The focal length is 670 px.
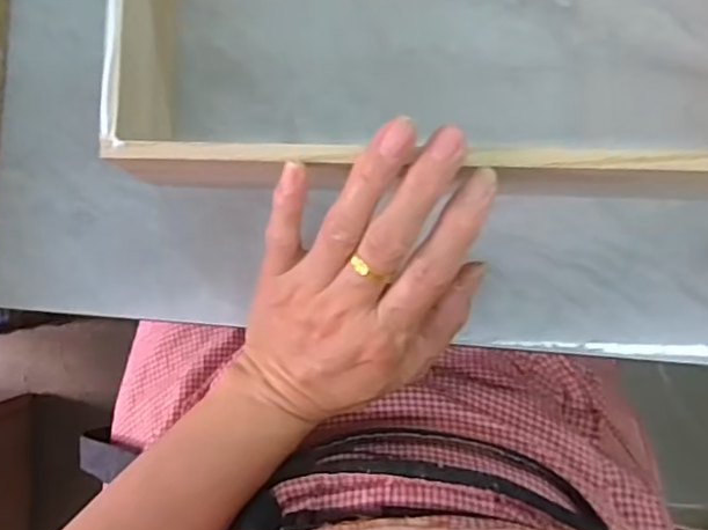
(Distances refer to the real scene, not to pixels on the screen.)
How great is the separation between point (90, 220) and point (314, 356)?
0.535ft

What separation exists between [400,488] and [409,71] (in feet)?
0.732

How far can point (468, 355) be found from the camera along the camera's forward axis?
0.452m

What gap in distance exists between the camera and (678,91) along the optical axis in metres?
0.372

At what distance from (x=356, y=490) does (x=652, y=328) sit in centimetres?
17.8

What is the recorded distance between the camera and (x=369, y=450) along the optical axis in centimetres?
35.8

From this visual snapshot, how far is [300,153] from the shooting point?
28.8cm

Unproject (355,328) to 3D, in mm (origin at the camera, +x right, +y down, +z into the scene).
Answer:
(-1, 29, 303)

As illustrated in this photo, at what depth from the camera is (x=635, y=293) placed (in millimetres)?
376

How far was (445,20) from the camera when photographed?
1.235 feet

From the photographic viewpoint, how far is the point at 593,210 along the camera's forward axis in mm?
374

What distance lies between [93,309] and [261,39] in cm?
18.3

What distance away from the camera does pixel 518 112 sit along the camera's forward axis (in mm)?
374

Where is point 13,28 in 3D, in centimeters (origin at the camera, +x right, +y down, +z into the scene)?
(-20.2, -14.0, 37.0)

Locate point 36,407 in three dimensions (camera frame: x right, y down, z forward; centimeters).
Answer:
(-53.3, 23.9, 104.4)

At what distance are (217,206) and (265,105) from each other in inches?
2.48

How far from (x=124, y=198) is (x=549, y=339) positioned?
0.250m

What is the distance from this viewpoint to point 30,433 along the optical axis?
3.378 ft
